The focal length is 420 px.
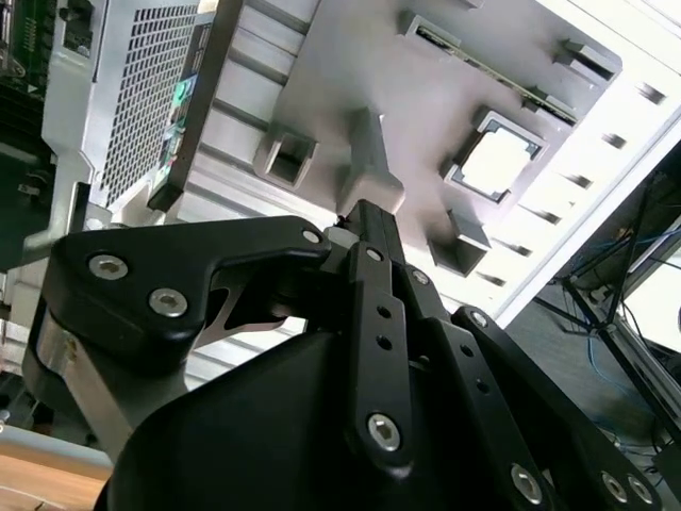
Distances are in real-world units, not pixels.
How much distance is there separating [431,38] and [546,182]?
16.5cm

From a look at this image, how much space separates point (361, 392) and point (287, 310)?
0.047 meters

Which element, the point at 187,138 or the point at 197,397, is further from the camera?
the point at 187,138

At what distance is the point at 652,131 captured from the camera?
33.7 cm

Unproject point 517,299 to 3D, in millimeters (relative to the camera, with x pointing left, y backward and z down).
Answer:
(-183, -430, 47)

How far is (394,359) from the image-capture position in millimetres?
80

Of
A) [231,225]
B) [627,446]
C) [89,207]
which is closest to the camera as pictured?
[231,225]

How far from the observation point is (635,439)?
1.856 meters

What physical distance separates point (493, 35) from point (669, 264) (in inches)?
50.52

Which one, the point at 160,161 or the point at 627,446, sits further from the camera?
the point at 627,446

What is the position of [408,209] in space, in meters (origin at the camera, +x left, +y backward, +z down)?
(-0.061, -0.373, -0.039)

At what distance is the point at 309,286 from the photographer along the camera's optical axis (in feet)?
0.359

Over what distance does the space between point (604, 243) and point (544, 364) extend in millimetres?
548

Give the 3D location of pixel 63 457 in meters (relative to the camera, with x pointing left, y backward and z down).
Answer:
(0.521, -0.790, 0.386)

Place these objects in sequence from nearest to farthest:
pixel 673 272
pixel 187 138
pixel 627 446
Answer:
pixel 187 138
pixel 673 272
pixel 627 446

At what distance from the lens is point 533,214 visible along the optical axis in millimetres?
380

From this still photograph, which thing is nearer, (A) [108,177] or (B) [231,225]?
(B) [231,225]

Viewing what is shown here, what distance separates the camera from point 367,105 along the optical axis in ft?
1.070

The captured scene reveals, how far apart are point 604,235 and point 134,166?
4.722 ft

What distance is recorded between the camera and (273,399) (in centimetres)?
6.8

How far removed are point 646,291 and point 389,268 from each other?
1493 millimetres

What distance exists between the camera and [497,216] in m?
0.374

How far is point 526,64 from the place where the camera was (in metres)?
0.307
